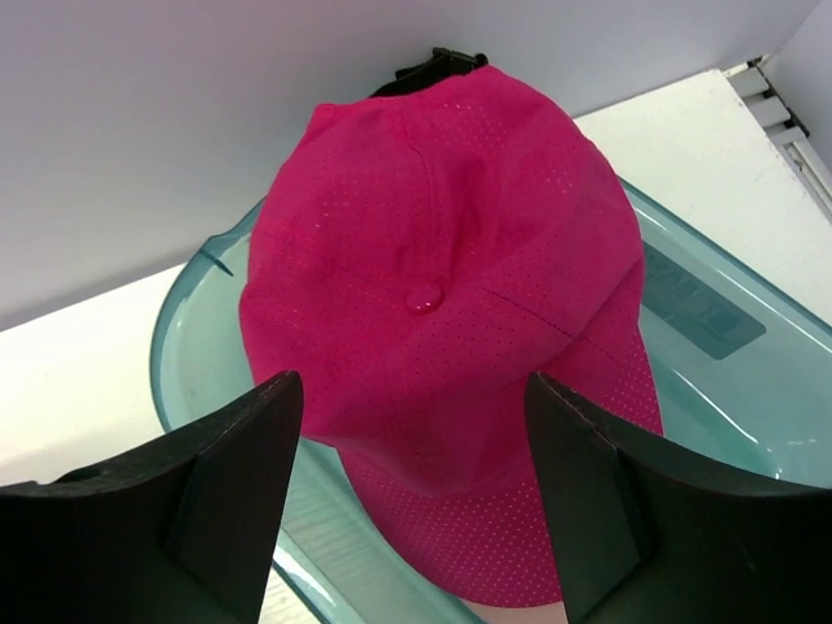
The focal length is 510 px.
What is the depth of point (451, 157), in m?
0.21
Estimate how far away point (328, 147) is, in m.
0.22
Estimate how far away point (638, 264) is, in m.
0.21
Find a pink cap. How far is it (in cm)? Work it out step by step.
Position in the image: (446, 241)
Edges: (328, 443), (627, 199)
Apparent size = √((627 - 328)² + (443 - 199)²) = 386 px
Real size ≈ 15.5 cm
Distance = focal length × real size / apparent size = 510 × 15.5 / 386 = 20.5 cm
